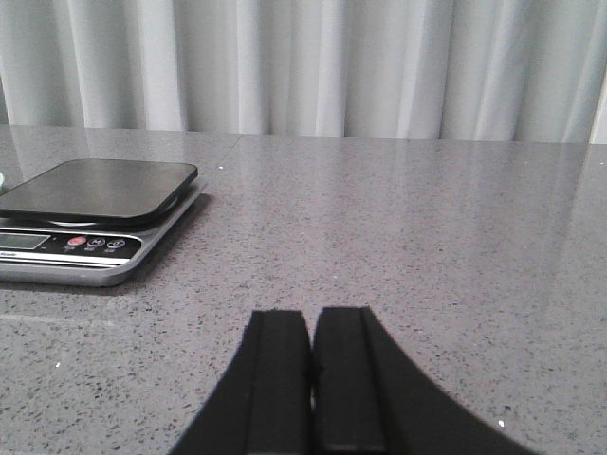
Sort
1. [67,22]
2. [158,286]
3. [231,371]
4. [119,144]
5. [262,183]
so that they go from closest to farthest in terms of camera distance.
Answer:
[231,371], [158,286], [262,183], [119,144], [67,22]

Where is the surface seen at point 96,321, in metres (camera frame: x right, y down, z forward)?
(-0.125, 0.064, 0.287)

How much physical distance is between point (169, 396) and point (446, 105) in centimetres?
67.4

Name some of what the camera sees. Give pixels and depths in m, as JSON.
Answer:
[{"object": "scale", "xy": [95, 213], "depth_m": 0.354}]

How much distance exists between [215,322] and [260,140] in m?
0.491

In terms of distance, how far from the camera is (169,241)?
39.2 centimetres

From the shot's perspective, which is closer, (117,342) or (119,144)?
(117,342)

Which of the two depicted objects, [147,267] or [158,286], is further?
[147,267]

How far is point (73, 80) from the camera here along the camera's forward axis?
793 millimetres

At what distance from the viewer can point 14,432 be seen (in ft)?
0.688

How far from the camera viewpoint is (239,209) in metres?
0.463

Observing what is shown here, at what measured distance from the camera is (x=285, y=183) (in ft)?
1.782

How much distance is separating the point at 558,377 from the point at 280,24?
25.38 inches

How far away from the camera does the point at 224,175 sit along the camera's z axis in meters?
0.564

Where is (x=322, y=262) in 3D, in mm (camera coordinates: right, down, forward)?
(18, 36, 364)

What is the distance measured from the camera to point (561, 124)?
0.764 m

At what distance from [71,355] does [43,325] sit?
0.040m

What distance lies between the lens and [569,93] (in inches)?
29.24
